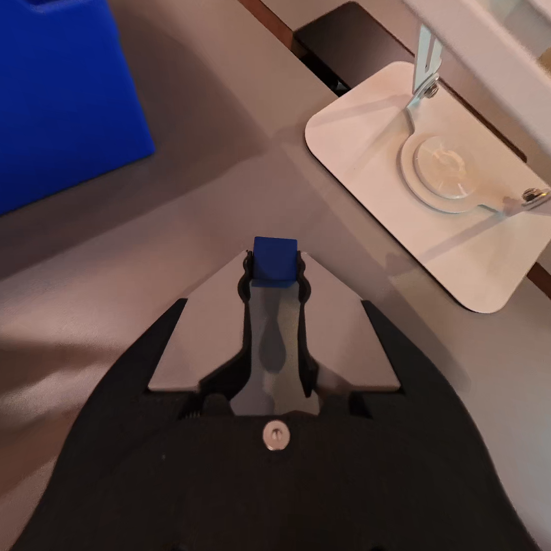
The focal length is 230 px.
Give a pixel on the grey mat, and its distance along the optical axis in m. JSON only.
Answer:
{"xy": [148, 283], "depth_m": 0.159}

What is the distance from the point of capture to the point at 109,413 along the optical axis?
57mm

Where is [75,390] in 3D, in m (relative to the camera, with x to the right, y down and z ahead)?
(-0.120, 0.068, 0.139)

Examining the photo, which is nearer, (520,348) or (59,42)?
(59,42)

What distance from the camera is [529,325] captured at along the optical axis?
19.4cm

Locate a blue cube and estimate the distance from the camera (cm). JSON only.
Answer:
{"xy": [274, 258], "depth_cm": 13.1}

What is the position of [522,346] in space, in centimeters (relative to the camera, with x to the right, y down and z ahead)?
(20.0, 5.8, 18.9)

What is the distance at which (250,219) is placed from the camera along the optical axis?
0.18m

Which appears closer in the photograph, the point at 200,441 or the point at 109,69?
the point at 200,441

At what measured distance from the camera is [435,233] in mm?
197

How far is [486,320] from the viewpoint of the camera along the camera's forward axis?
19.0 centimetres

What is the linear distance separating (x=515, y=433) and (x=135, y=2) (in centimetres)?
47.8

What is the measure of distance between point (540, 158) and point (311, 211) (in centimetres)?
26.0

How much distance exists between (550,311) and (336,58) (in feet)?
1.00

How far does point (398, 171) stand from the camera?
207 mm

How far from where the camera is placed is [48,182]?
0.15 meters

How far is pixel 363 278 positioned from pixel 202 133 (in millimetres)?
176

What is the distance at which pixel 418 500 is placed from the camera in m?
0.04

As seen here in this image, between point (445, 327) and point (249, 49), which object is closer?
point (445, 327)
